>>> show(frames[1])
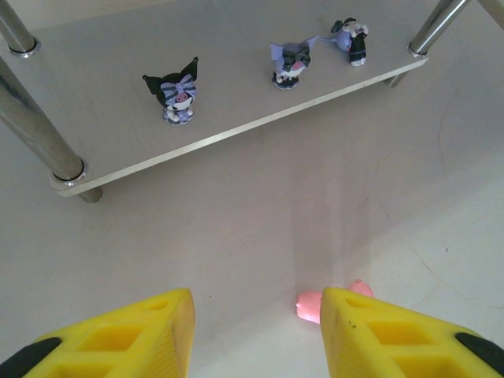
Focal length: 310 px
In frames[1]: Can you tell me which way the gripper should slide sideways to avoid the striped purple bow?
right
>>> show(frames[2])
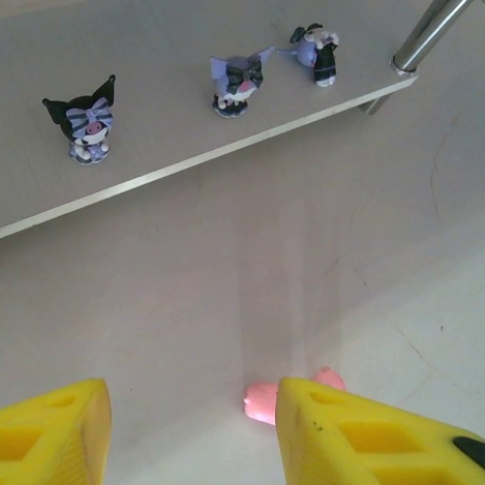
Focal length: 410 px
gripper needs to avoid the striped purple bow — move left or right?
right
